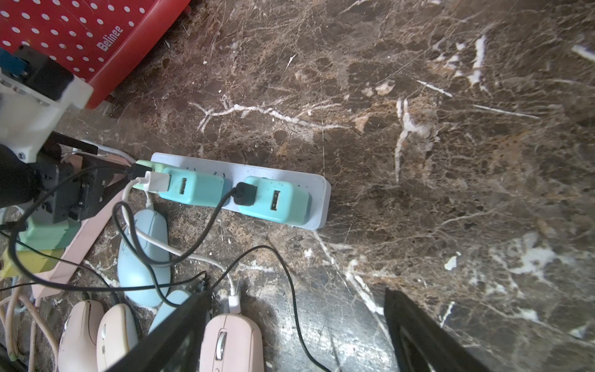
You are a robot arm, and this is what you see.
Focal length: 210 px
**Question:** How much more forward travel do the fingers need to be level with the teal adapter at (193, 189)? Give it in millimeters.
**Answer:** 84 mm.

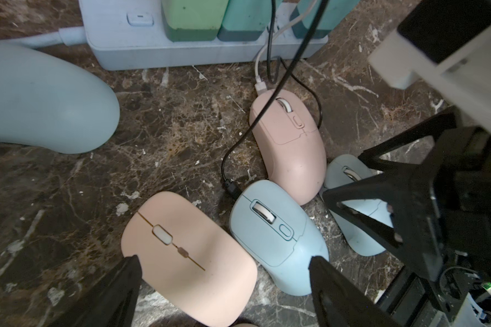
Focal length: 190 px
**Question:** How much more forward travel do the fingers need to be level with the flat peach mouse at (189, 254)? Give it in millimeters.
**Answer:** 26 mm.

